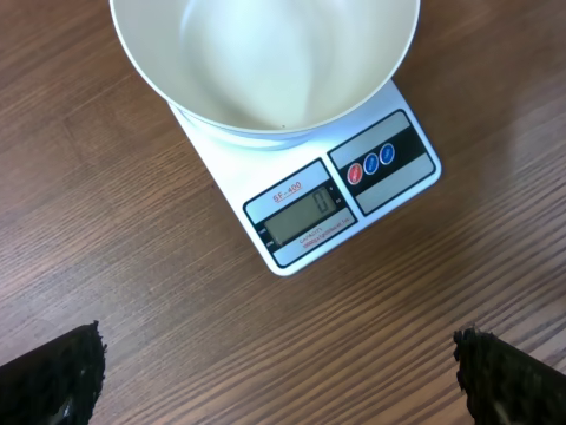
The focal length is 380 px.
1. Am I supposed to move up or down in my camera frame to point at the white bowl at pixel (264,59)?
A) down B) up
B
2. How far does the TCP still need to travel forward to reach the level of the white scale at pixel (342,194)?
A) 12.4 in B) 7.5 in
B
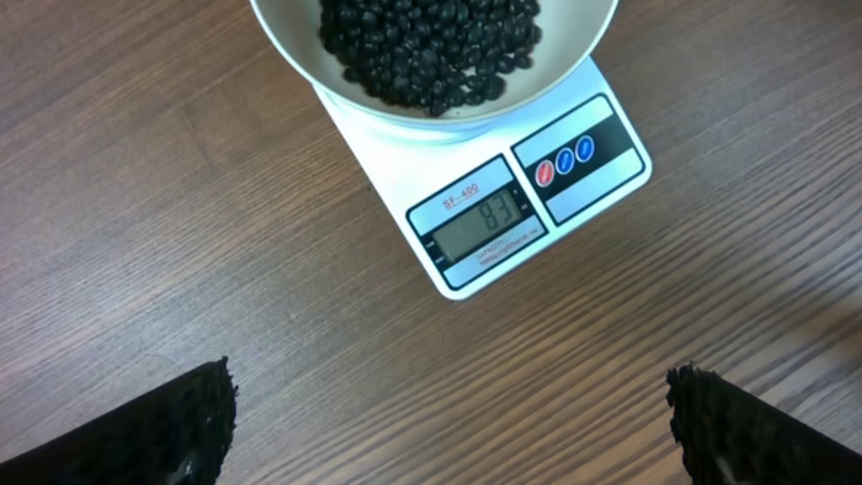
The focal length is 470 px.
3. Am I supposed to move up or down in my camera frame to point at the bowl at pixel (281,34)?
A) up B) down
A
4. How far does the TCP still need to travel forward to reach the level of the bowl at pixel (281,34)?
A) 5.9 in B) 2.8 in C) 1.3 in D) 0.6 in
A
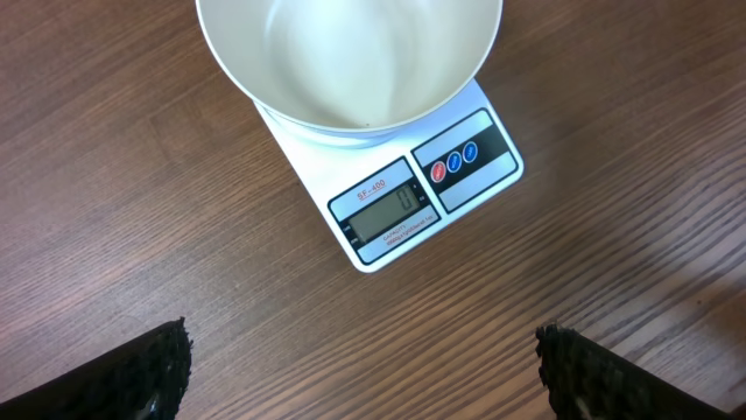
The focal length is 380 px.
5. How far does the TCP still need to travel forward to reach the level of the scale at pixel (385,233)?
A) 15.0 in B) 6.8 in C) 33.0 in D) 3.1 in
B
